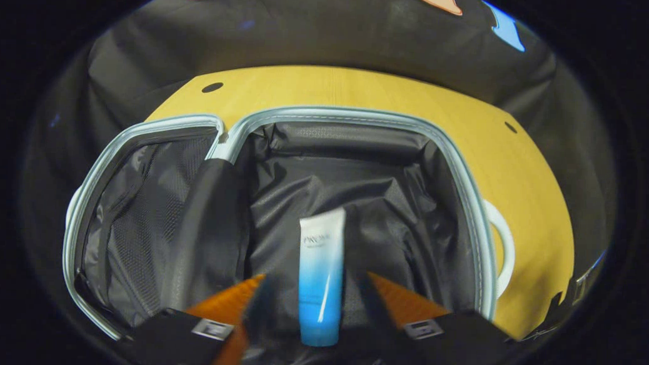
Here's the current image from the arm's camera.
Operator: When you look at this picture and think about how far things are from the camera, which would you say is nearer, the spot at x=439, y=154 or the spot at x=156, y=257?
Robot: the spot at x=156, y=257
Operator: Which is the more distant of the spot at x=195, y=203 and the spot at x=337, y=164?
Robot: the spot at x=337, y=164
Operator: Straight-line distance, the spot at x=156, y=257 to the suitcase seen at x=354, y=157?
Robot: about 25.0 centimetres
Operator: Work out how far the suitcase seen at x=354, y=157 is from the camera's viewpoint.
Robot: about 22.5 centimetres
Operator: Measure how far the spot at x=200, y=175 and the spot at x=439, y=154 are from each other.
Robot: about 23.9 centimetres
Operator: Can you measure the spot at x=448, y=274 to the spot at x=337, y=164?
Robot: about 17.6 centimetres
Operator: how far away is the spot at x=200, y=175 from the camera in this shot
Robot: about 14.8 centimetres
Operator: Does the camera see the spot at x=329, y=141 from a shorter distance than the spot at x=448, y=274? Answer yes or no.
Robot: no
